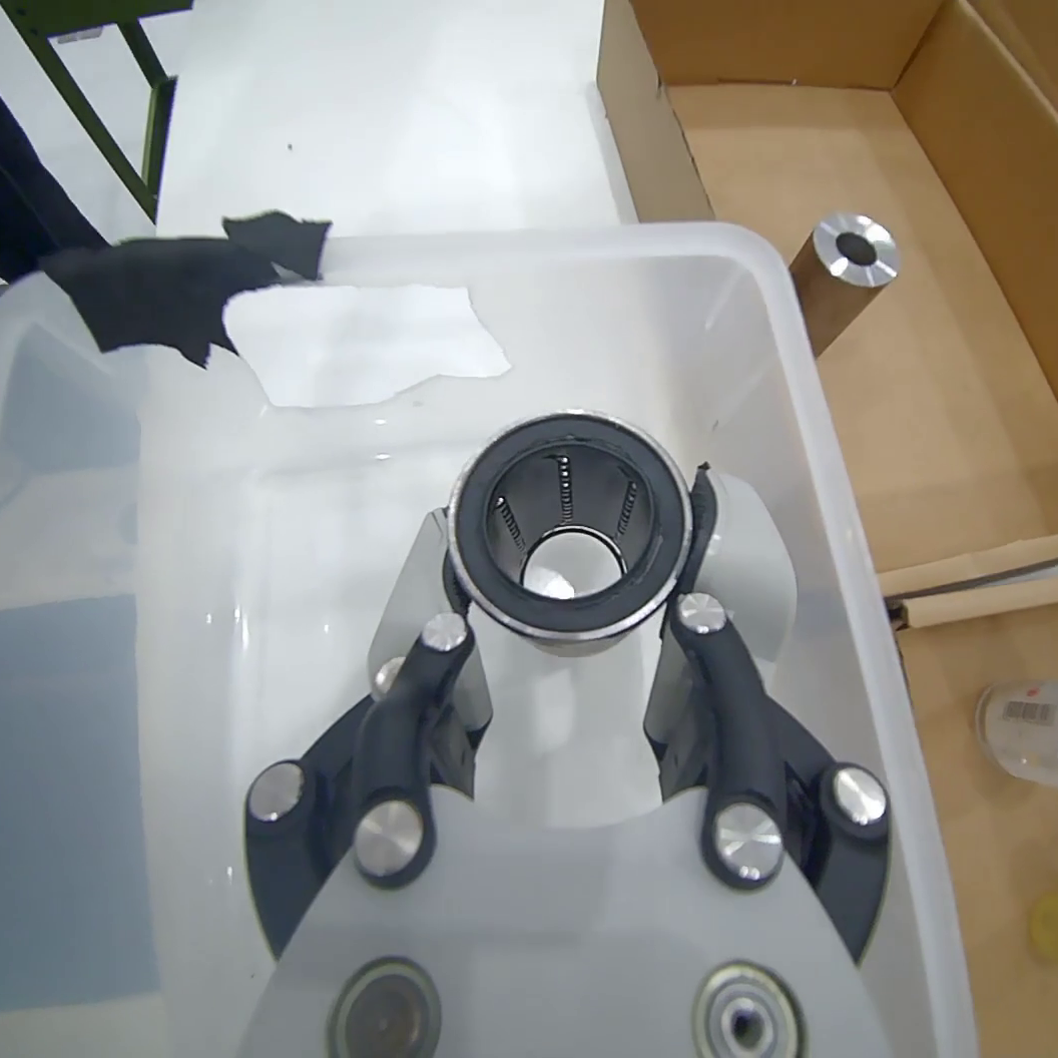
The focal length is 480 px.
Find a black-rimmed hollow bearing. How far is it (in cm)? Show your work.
Location: (571, 431)
Opposite edges: (449, 527), (689, 527)
Size in the image = 689 - 449 = 240 px
True size ≈ 5.1 cm
Distance from the camera = focal length · true size / size in the image = 480 · 5.1 / 240 = 10.2 cm
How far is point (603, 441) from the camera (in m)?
0.11
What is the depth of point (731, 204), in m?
0.25
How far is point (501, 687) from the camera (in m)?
0.18
